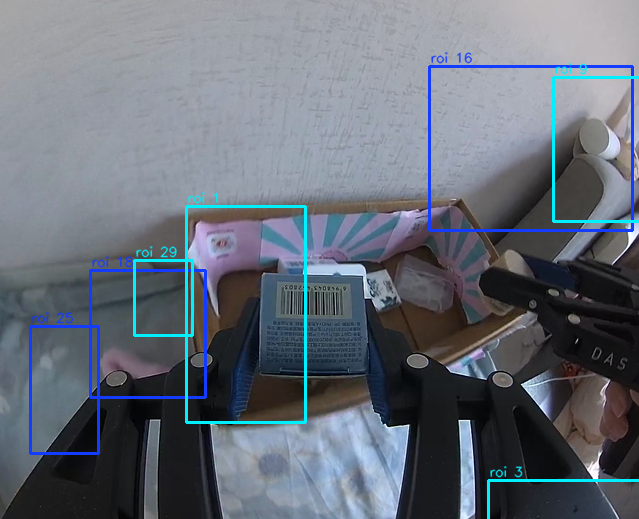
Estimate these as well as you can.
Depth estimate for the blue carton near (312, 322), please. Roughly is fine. It's roughly 10 cm from the lens.
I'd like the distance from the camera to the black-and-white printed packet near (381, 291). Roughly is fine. 32 cm from the camera.
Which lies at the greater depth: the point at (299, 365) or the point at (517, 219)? The point at (517, 219) lies farther out.
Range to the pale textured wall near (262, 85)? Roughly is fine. 17 cm.
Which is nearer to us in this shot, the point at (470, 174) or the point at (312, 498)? The point at (312, 498).
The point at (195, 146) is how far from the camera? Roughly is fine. It's 19 cm away.
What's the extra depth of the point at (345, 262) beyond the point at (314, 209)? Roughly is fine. It's 7 cm deeper.
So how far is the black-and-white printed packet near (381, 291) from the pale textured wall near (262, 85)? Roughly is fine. Roughly 24 cm in a straight line.
